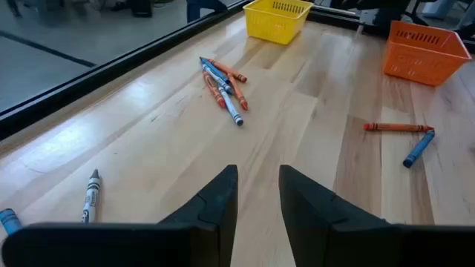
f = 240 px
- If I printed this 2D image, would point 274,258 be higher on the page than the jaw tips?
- No.
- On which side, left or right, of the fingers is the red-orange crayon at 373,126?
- The red-orange crayon at 373,126? right.
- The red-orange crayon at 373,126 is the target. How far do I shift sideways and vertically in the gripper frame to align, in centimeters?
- Move the gripper 15.8 cm to the right and 3.6 cm down.
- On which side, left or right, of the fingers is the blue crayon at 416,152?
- The blue crayon at 416,152? right.
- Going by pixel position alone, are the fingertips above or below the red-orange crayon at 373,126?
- In the picture, the fingertips are below the red-orange crayon at 373,126.
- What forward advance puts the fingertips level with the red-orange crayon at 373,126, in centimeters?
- Close to 18.9 cm.
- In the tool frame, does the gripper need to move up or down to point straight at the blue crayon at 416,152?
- In the gripper's frame, pointing straight at the blue crayon at 416,152 requires the gripper to move down.
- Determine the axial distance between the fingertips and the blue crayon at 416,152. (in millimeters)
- Looks like 147 mm.
